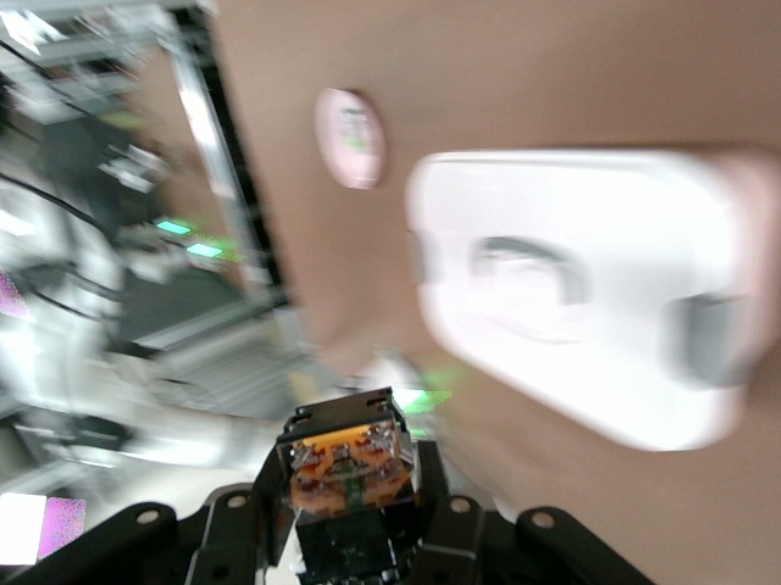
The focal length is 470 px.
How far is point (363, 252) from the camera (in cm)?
105.5
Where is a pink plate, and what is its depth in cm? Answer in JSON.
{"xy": [352, 138], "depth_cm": 90.1}
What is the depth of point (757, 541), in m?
0.502
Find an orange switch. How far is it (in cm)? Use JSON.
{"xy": [347, 464], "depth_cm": 12.5}
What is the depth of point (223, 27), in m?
1.268
